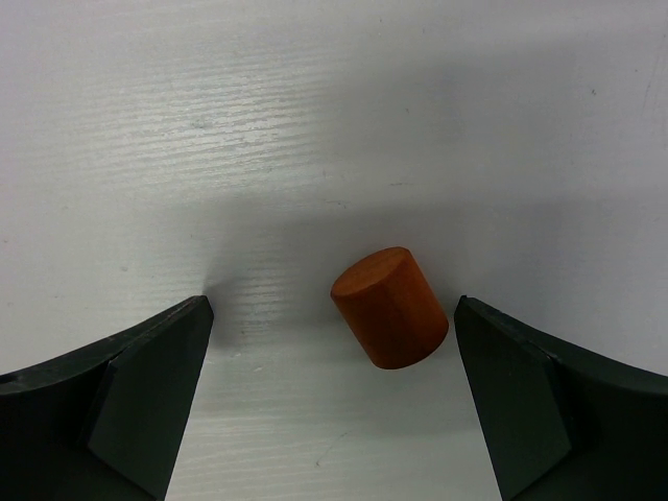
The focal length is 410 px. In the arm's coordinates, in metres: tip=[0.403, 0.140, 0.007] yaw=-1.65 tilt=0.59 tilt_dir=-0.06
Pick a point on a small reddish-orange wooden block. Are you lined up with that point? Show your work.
Small reddish-orange wooden block: at (383, 296)
Where the gripper would land: (330, 304)
Offset right in the image ≈ 0.016 m
Offset up in the image ≈ 0.013 m
Image right, in the arm's axes = (cos(yaw), sin(yaw)) = (cos(-1.65), sin(-1.65)) = (-0.079, -0.997)
Image up, in the arm's axes = (-sin(yaw), cos(yaw)) = (0.997, -0.079)
Move = offset right · image right + offset up · image up = 0.016 · (-0.079, -0.997) + 0.013 · (0.997, -0.079) = (0.012, -0.017) m
Goal = tip + move = (0.403, 0.140) + (0.012, -0.017) = (0.415, 0.123) m
Length of the move = √(0.012² + (-0.017)²) = 0.021 m
Lined up (within 0.02 m)? 0.021 ≥ 0.02, so no
